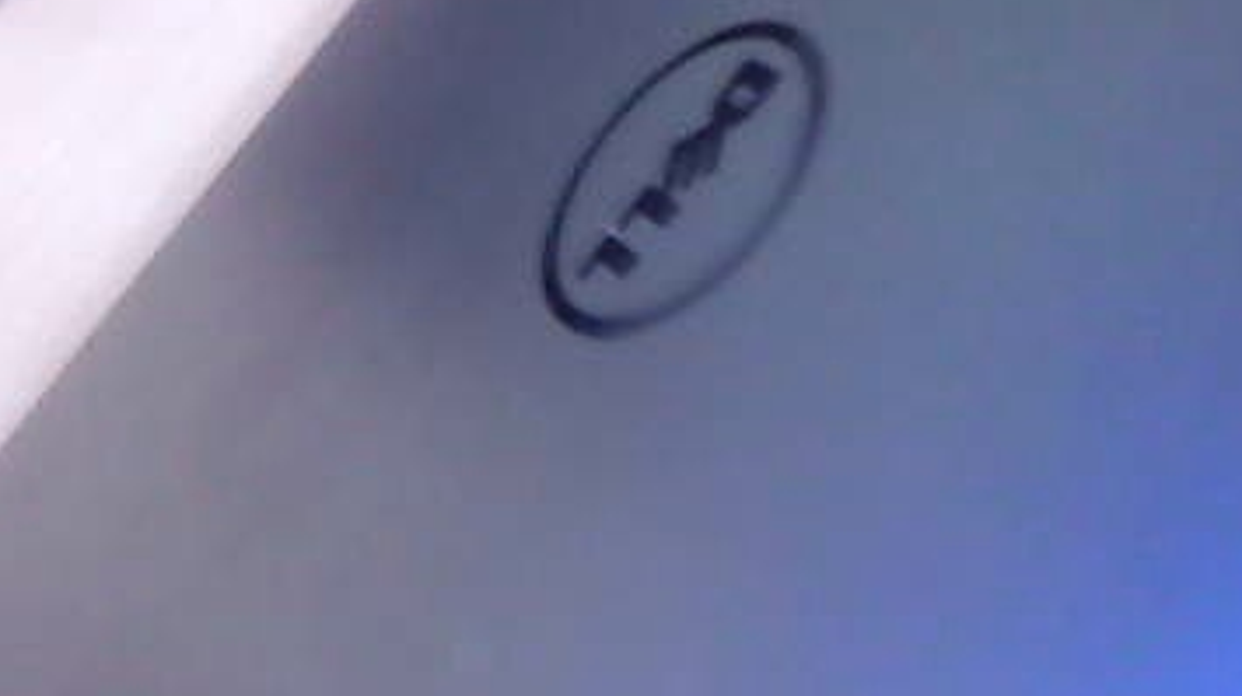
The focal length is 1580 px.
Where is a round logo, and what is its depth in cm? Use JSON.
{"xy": [680, 183], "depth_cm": 16.2}
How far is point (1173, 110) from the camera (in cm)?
11.8
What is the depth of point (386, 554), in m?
0.166
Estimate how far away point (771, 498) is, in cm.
12.7
